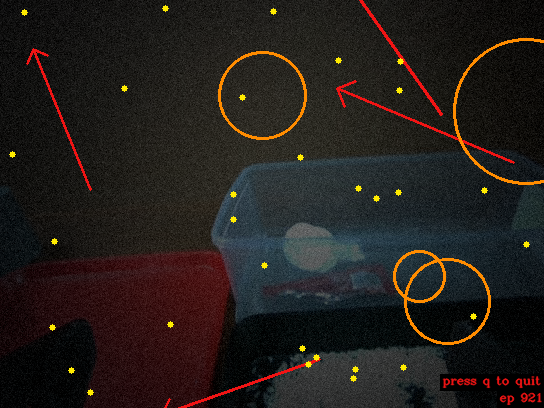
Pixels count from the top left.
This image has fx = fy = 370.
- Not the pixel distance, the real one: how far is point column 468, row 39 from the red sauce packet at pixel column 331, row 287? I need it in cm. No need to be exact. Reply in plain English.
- Straight-line distance, point column 468, row 39 to the red sauce packet at pixel column 331, row 287: 44 cm.
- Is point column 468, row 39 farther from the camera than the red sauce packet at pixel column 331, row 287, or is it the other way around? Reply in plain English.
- Comparing point column 468, row 39 with the red sauce packet at pixel column 331, row 287, the object at greater depth is point column 468, row 39.
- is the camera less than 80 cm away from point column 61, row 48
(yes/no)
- yes
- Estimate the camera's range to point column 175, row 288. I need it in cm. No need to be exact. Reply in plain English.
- Point column 175, row 288 appears at a camera distance of 42 cm.
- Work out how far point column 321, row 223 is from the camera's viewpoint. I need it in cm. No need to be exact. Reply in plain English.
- In camera coordinates, point column 321, row 223 has a depth of 48 cm.
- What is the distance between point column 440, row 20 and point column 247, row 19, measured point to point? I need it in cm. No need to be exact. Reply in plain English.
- In the real scene, point column 440, row 20 and point column 247, row 19 are separated by 27 cm, point to point.
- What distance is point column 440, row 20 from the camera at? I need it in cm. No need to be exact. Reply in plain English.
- Point column 440, row 20 lies at roughly 51 cm from the camera.
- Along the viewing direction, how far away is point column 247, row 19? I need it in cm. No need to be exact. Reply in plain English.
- The distance from the camera to point column 247, row 19 is 52 cm.
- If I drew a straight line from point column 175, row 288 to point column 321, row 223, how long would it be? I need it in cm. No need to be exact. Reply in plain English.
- As the crow flies, point column 175, row 288 to point column 321, row 223 is 20 cm.
